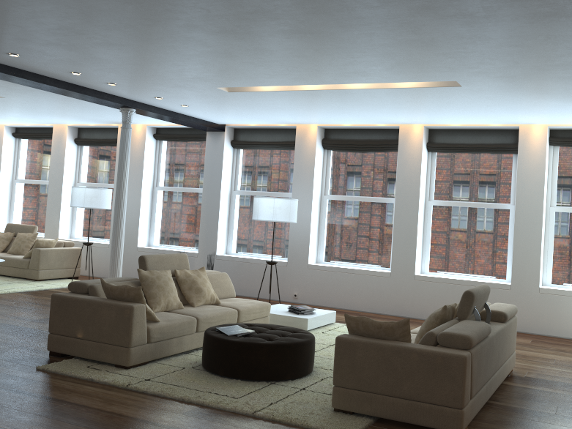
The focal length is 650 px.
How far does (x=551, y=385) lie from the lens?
623 cm

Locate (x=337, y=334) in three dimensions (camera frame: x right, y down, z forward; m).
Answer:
(0.65, 1.51, 8.23)

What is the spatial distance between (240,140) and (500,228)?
487cm

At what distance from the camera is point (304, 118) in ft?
33.1

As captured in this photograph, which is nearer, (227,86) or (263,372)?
(263,372)

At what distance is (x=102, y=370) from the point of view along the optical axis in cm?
581

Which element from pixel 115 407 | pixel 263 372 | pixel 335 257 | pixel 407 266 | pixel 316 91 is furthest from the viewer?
pixel 335 257

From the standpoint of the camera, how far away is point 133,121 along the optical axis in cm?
1209

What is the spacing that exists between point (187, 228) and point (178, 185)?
0.86m

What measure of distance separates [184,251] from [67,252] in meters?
2.18

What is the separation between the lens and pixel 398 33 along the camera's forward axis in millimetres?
5120

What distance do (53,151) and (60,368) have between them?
876 centimetres

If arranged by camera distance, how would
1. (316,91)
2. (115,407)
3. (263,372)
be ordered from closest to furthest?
(115,407)
(263,372)
(316,91)

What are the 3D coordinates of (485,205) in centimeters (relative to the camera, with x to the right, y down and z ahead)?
(307, -14, 986)

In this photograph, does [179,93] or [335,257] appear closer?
[179,93]

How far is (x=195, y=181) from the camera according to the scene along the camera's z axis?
12445 millimetres

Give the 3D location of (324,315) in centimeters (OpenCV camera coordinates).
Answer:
(51, 134, 869)

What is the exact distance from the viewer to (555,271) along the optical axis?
9.38 m

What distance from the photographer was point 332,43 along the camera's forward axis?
5.59m

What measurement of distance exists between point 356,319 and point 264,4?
2.45m

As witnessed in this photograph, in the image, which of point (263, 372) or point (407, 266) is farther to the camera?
point (407, 266)

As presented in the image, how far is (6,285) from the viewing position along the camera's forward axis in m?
11.0

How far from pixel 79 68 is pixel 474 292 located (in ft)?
16.5
